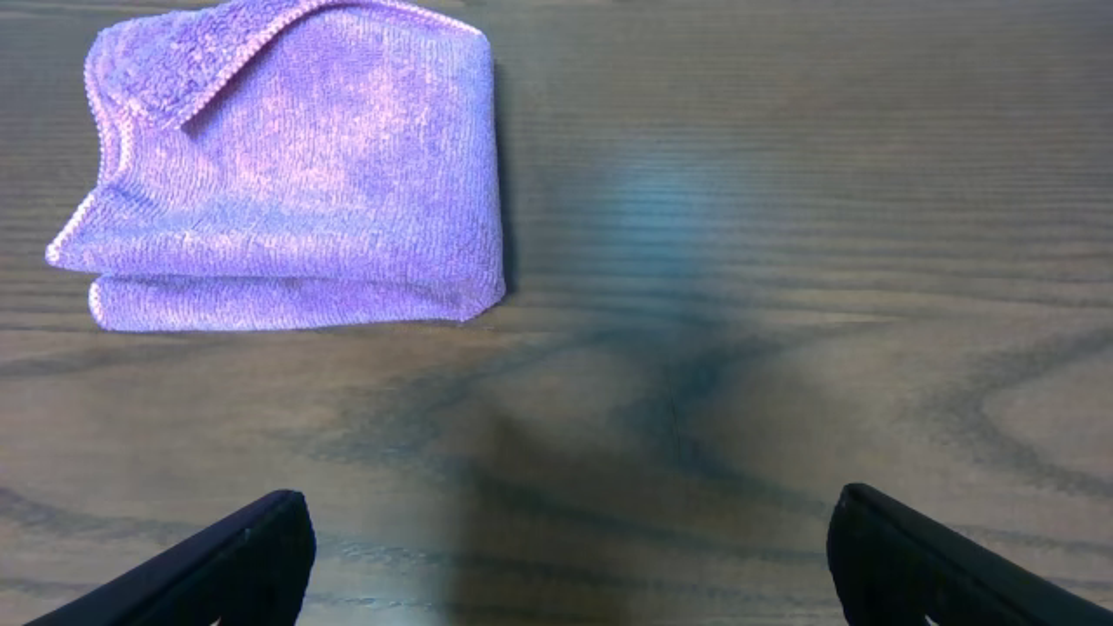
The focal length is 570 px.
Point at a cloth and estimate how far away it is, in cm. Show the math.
Pixel: (287, 209)
Edge pixels: (100, 167), (496, 161)
Size in the image = sqrt((496 - 100)^2 + (167 - 161)^2) = 396 px
Physical size ≈ 15.0 cm
Distance = focal length * physical size / size in the image = 570 * 15.0 / 396 = 21.6 cm
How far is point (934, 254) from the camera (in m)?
0.224
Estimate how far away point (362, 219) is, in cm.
19.7
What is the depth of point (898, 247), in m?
0.226
